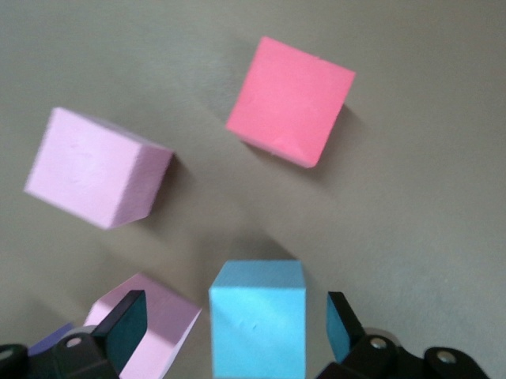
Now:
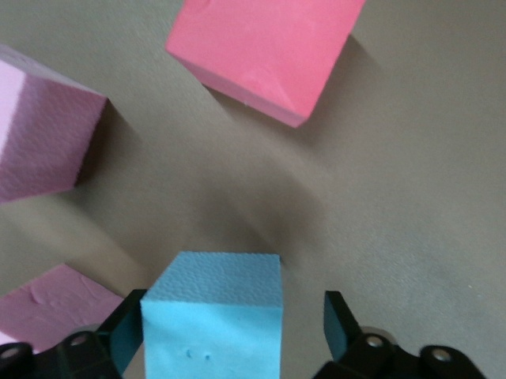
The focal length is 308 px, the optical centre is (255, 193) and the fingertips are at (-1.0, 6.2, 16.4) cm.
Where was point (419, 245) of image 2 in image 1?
[404, 250]
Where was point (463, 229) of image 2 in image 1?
[437, 237]
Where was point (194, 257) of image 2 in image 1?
[239, 263]
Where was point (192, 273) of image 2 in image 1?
[240, 272]
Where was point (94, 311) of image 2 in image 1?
[167, 304]
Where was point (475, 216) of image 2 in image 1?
[445, 227]
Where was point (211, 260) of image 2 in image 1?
[251, 265]
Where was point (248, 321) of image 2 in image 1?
[282, 301]
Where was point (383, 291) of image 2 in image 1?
[380, 287]
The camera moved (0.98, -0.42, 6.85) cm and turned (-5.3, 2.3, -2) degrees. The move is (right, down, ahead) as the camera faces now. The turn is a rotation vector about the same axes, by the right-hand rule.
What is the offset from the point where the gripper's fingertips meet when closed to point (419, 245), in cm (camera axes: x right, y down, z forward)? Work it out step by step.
In image 1: (404, 250)
Lens distortion: small
Without the rotation = (404, 250) rotated by (5.3, -2.3, 2) degrees = (386, 225)
Disparity in x = 386 − 419 = -33 px
Pixels from centre = 386 − 255 = 131 px
Depth = (focal length × move right − pixels from centre × move ahead) / disparity = (308 × 0.98 − 131 × 6.85) / (-33) = (301.84 − 897.35) / (-33) = -595.51 / (-33) = 18.0 cm
Right of the camera = (x − centre x) × depth / focal length = (419 − 255) × 18.0 / 308 = 9.6 cm
Down from the camera = (y − centre y) × depth / focal length = (245 − 193) × 18.0 / 308 = 3.0 cm
From the fingertips = (right, down, depth) − fingertips = (9.6, 3.0, 18.0) − (-1.0, 6.2, 16.4) = (10.6, -3.2, 1.6) cm
Between the fingers? no
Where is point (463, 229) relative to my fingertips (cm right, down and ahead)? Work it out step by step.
In image 1: (437, 237)
Lens distortion: small
Without the rotation = (437, 237) rotated by (5.3, -2.3, 2) degrees = (418, 213)
Disparity in x = 418 − 463 = -45 px
Pixels from centre = 418 − 255 = 163 px
Depth = (focal length × move right − pixels from centre × move ahead) / disparity = (308 × 0.98 − 163 × 6.85) / (-45) = (301.84 − 1116.55) / (-45) = -814.71 / (-45) = 18.1 cm
Right of the camera ≈ 12.4 cm
Down from the camera ≈ 2.2 cm
From the fingertips = (right, down, depth) − fingertips = (12.4, 2.2, 18.1) − (-1.0, 6.2, 16.4) = (13.4, -4.0, 1.7) cm
Between the fingers? no
